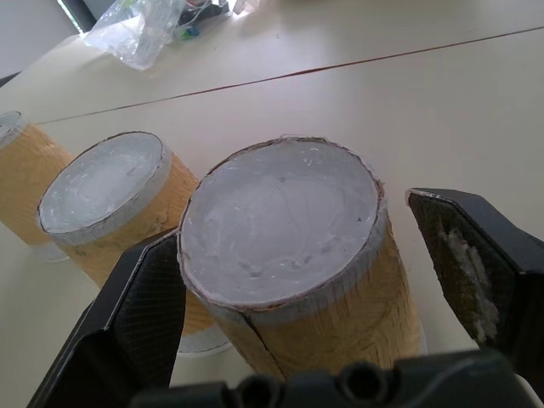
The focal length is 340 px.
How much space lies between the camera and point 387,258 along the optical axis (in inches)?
2.90

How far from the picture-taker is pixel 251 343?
7.6 cm

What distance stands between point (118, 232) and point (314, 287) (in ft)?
0.235

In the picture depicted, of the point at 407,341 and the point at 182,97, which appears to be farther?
the point at 182,97

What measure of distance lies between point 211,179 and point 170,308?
0.035 meters

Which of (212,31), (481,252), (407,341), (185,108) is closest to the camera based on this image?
(481,252)

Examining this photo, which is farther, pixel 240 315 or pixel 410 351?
pixel 410 351

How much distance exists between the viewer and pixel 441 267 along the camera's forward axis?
82mm

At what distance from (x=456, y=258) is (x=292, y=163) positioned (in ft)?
0.147

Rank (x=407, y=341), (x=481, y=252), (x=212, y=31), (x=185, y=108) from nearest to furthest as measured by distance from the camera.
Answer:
(x=481, y=252) < (x=407, y=341) < (x=185, y=108) < (x=212, y=31)

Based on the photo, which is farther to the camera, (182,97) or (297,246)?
(182,97)

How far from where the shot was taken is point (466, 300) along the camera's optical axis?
7.2 centimetres

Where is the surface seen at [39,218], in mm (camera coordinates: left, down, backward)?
(78, 5, -114)

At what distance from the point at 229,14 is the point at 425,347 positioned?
0.496 meters

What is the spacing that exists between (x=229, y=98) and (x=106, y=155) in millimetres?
189

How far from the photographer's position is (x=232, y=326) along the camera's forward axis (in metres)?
0.073

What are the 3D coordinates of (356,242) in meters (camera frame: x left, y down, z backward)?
(-0.018, 0.008, -0.067)

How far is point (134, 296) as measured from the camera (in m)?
0.067

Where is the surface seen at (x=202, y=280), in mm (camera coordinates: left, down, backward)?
(14, 16, -70)

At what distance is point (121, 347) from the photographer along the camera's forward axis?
6.1 cm

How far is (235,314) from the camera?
0.067 meters

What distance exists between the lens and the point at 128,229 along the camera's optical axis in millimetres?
108

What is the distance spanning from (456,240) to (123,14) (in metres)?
0.608
